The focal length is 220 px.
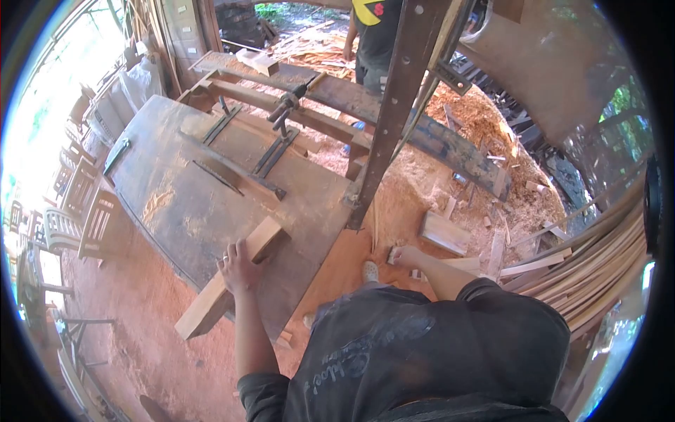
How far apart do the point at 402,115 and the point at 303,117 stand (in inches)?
31.12

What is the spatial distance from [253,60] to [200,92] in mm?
404

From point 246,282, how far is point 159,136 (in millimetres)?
977

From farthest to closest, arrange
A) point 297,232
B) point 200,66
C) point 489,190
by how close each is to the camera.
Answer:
point 200,66 → point 489,190 → point 297,232

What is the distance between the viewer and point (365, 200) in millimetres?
663

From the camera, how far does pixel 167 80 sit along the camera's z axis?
158.5 centimetres

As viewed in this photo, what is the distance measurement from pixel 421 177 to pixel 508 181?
2.526 feet

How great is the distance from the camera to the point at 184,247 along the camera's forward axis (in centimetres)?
65.8

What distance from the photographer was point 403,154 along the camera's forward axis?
5.322 ft

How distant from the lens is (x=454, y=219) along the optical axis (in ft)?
5.274

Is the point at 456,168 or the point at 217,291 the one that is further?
the point at 456,168

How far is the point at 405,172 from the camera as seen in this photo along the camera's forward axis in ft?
5.120

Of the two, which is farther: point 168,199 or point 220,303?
point 168,199

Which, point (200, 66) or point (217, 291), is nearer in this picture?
point (217, 291)

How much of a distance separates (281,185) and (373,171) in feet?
1.231

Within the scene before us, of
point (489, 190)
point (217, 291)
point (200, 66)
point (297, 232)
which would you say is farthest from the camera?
point (200, 66)

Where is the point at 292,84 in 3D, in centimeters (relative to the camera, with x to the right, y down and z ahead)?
(-24.7, -69.1, 108.7)

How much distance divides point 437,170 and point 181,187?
5.733 ft

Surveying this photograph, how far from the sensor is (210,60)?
1250mm

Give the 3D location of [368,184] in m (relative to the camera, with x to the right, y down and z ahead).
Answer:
(0.087, -0.052, 0.566)

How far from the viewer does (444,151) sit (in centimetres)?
93.7

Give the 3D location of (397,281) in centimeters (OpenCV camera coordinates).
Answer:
(44.2, 54.4, 141.7)

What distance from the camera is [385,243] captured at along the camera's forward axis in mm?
1416
